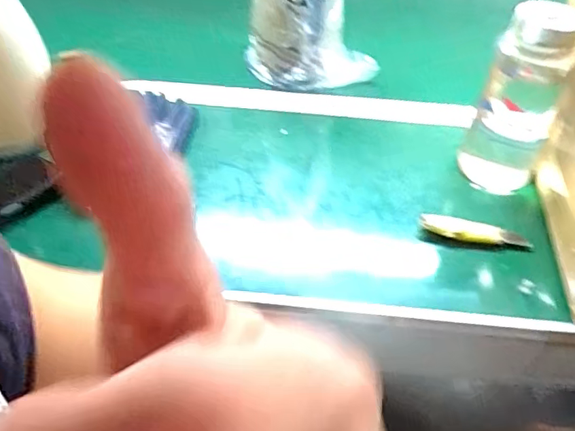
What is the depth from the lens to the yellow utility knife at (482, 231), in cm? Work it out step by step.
Edges: (419, 221), (531, 245)
True size across the view ≈ 12.3 cm
Size in pixels = √((531 − 419)² + (245 − 221)²) = 115 px
Focal length ≈ 490 px
Distance = focal length × true size / size in pixels = 490 × 12.3 / 115 = 52.4 cm
